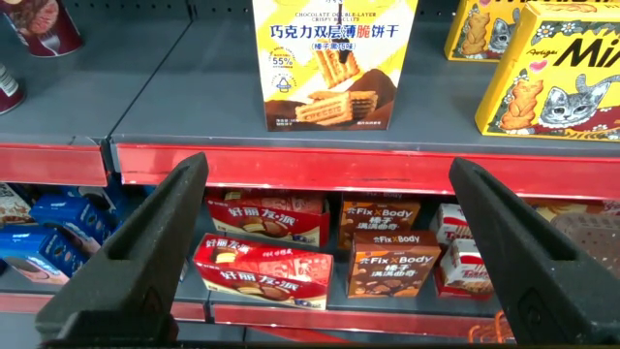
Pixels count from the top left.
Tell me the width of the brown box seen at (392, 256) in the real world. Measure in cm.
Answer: 13.9 centimeters
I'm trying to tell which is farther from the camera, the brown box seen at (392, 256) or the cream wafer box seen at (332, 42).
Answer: The brown box
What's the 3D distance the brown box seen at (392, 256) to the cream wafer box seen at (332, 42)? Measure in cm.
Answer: 37.4 centimeters
